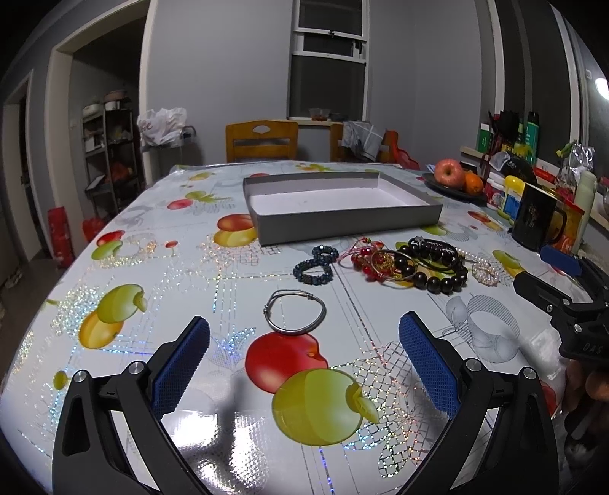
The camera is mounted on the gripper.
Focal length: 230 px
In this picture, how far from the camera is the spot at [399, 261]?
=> 0.230 m.
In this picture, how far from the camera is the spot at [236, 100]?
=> 1.141 m.
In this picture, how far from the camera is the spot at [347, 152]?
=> 1.276 m.
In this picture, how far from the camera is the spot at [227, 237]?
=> 0.282 m.
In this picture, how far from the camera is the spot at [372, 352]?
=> 0.149 m.
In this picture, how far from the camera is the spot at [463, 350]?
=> 0.141 m.
